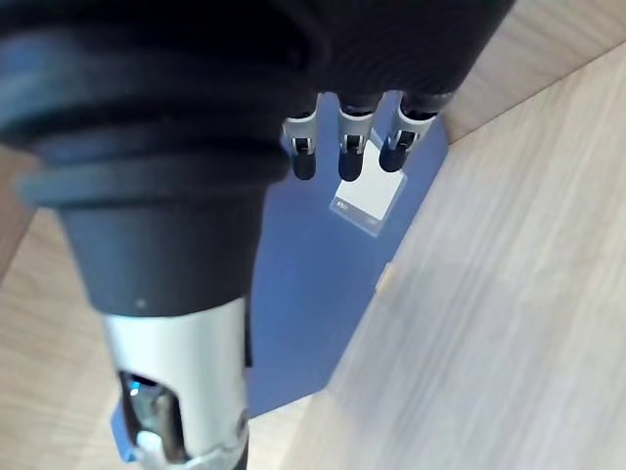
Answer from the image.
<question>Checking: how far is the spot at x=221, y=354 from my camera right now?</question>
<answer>~6.6cm.</answer>
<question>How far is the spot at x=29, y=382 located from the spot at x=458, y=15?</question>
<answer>~51.3cm.</answer>
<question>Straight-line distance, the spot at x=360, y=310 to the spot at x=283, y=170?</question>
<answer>~34.2cm.</answer>
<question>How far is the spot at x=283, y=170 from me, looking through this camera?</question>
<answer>~6.2cm.</answer>
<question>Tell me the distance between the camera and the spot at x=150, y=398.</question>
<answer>~6.6cm.</answer>
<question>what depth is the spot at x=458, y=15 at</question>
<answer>~5.9cm.</answer>
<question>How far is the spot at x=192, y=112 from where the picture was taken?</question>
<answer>~4.7cm.</answer>
